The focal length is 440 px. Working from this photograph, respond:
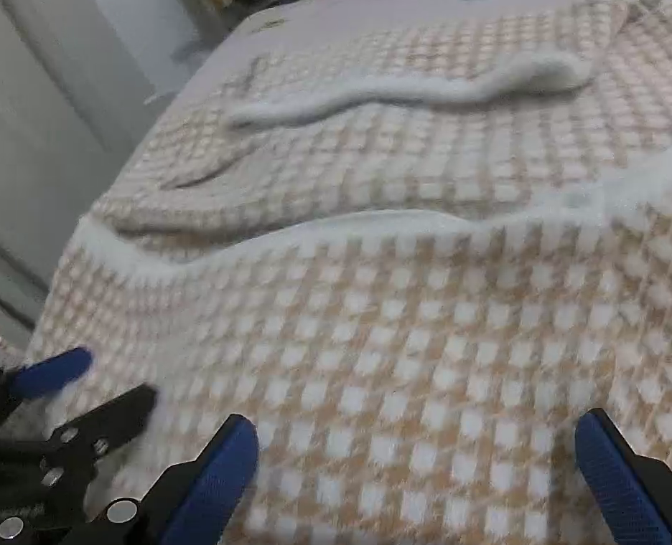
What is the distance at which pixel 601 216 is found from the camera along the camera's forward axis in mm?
106

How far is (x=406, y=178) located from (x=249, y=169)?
10.0 centimetres

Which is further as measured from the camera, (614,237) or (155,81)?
(155,81)

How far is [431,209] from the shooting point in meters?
0.133

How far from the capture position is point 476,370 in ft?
0.340

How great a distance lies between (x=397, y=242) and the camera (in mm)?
127

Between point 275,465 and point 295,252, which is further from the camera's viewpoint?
point 295,252

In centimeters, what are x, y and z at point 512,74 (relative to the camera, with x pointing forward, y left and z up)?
(16.2, -7.1, 8.6)

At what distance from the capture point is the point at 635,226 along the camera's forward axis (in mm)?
101

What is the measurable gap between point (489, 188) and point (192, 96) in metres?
0.427

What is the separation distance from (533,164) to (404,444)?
9.6cm

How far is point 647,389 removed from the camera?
8.7 centimetres

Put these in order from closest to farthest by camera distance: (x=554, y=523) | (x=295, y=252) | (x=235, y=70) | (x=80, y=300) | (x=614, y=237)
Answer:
(x=554, y=523) < (x=614, y=237) < (x=295, y=252) < (x=80, y=300) < (x=235, y=70)

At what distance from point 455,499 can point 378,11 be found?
45.8cm

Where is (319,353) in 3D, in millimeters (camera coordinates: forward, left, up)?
(119, 5, -22)

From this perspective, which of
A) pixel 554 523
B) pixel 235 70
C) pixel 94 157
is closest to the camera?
pixel 554 523

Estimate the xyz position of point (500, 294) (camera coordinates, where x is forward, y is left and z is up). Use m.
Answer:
(0.112, -0.044, -0.006)

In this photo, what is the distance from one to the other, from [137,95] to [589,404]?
163.7 centimetres

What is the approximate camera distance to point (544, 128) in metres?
0.145

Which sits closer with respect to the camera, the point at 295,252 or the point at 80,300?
the point at 295,252

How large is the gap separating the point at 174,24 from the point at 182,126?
1.507 meters

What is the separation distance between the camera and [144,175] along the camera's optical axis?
276mm

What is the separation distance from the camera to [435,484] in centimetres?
9.1
